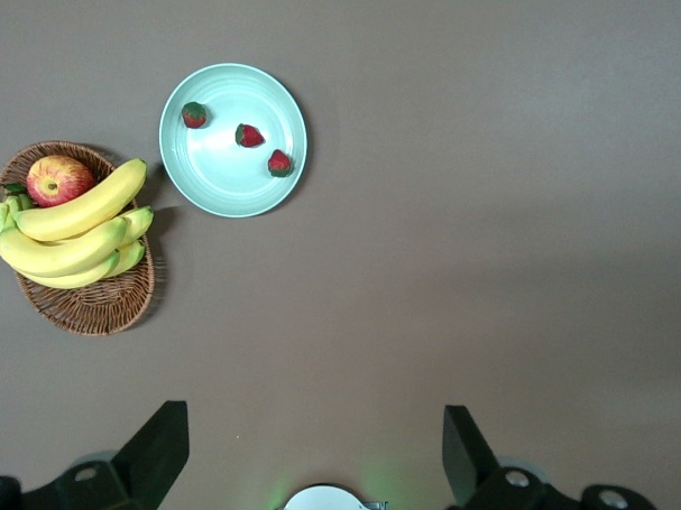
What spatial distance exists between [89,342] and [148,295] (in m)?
0.158

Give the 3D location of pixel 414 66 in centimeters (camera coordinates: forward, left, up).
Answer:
(57.4, -9.7, 24.8)

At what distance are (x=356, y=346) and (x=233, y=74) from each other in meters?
0.420

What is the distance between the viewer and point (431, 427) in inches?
27.01

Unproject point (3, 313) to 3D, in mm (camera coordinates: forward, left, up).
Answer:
(676, 527, -91)

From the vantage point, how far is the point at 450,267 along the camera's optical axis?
62.9cm

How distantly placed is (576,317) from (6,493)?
689 millimetres

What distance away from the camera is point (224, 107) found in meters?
0.589

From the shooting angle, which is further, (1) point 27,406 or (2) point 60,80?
(1) point 27,406

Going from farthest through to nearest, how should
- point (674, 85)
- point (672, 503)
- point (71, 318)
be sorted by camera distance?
point (672, 503) > point (71, 318) > point (674, 85)

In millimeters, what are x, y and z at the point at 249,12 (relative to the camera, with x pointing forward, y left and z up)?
(569, 118, 315)

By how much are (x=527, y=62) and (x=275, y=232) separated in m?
0.408

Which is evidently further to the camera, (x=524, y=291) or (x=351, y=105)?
(x=524, y=291)

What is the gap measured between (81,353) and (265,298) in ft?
1.034

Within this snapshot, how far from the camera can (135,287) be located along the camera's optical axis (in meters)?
0.640

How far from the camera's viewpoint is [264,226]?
0.627 metres

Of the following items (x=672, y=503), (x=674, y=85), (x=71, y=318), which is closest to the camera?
(x=674, y=85)

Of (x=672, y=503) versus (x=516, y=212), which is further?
(x=672, y=503)

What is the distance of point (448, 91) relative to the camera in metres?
0.579

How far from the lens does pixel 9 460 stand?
0.735 m

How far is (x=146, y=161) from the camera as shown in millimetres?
615

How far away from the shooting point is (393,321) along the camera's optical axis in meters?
0.650

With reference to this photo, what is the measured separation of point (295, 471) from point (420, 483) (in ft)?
0.683
